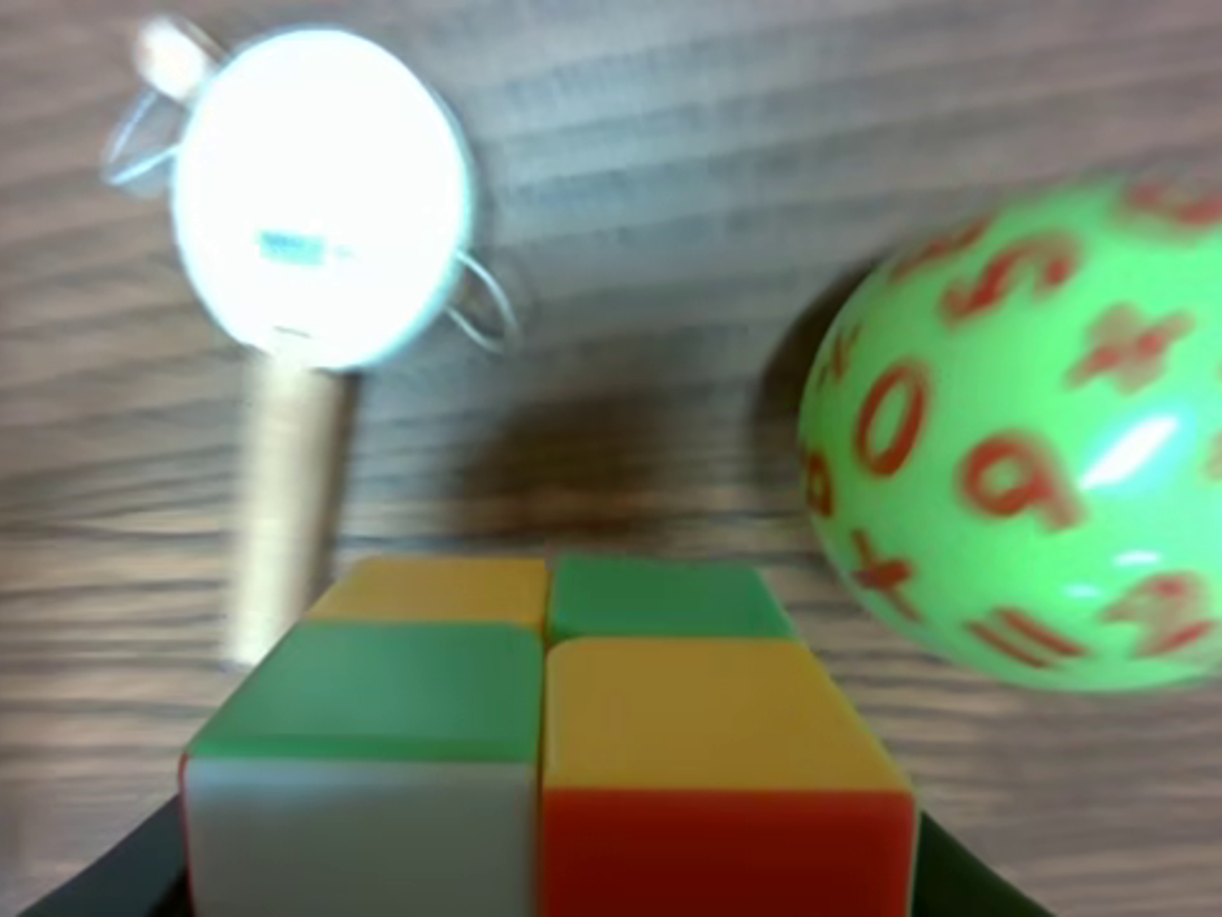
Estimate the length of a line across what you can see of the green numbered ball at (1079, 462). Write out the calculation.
True size ≈ 5.8 cm
Edges: (1079, 187), (1079, 689)
Size in the image = 689 − 187 = 502 px
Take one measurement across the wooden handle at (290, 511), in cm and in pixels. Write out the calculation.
True size ≈ 1.5 cm
Edges: (239, 507), (333, 516)
Size in the image = √((333 − 239)² + (516 − 507)²) = 94 px
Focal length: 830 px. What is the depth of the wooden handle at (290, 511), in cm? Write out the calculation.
Depth = focal length × true size ÷ size in the image = 830 × 1.5 ÷ 94 = 13.2 cm
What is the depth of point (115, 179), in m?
0.141
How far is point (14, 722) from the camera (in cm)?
16.0
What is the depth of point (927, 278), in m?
0.103
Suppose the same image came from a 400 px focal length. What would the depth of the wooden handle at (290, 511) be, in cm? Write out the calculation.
Depth = focal length × true size ÷ size in the image = 400 × 1.5 ÷ 94 = 6.4 cm
